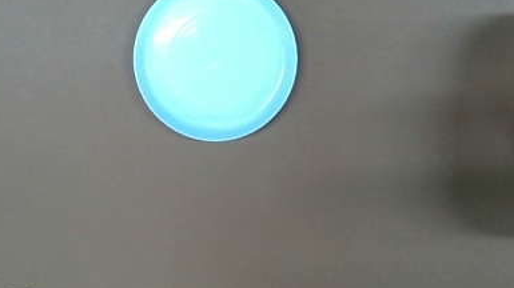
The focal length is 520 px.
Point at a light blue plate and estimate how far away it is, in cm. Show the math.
Position in the image: (215, 48)
Edge pixels: (134, 58), (297, 58)
Size in the image = 297 - 134 = 163 px
Actual size: about 18.5 cm
Distance = focal length * actual size / size in the image = 520 * 18.5 / 163 = 59.0 cm
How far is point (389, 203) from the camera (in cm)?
61.0
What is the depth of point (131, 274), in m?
0.64
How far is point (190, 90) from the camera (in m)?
0.60
